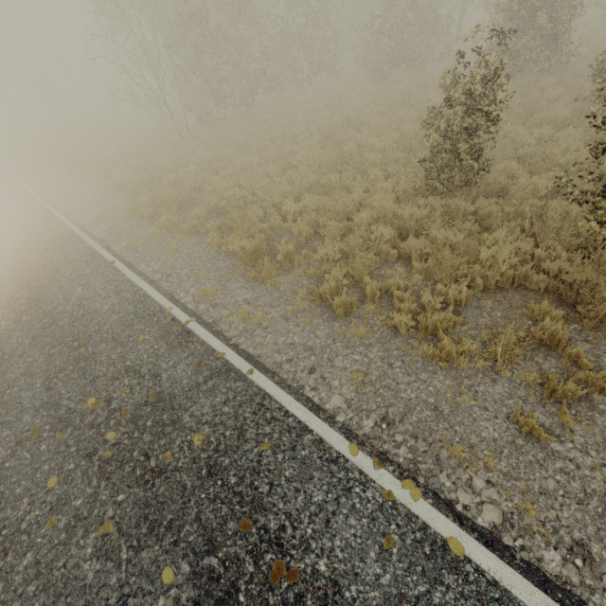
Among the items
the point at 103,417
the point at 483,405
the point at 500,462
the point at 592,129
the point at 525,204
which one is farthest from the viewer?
the point at 592,129

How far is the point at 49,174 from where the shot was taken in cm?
1686

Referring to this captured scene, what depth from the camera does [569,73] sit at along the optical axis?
12.0 m

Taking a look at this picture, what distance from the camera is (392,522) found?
119 inches

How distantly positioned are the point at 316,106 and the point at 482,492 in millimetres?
18098

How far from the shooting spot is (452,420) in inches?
149

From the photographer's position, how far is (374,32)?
1628 cm

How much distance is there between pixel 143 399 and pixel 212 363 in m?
1.11

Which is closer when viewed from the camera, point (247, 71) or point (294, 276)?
point (294, 276)

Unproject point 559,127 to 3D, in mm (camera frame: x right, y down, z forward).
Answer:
(7727, -5299, 9141)

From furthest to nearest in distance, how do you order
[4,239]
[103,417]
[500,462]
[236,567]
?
1. [4,239]
2. [103,417]
3. [500,462]
4. [236,567]

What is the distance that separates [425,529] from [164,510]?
110 inches

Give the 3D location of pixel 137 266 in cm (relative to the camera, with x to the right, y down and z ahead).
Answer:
(-426, -94, 782)

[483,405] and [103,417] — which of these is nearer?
[483,405]

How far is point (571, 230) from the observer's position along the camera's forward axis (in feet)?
18.3

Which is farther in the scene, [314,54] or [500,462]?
[314,54]

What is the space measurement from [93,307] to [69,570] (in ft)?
15.9

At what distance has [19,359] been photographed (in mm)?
5684

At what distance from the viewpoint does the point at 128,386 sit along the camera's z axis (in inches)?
189

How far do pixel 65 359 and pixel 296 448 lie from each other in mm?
4636

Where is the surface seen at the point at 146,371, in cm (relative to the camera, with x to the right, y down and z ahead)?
(-257, 113, 497)

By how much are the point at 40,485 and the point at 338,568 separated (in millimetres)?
3821

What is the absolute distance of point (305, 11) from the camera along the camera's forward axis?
16.5 meters
